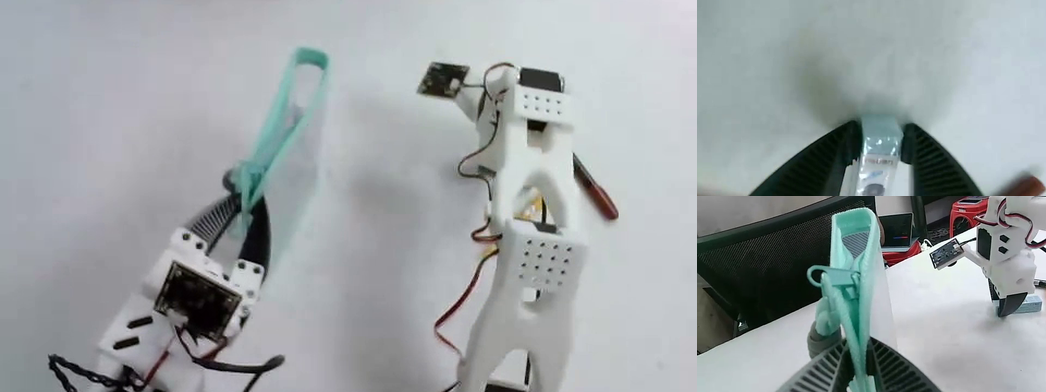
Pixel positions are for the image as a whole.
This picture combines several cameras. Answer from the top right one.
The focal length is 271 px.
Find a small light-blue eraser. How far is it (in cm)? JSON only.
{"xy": [878, 158], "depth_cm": 11.2}
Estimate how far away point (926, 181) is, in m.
0.092
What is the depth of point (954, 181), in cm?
9.1
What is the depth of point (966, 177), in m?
0.092
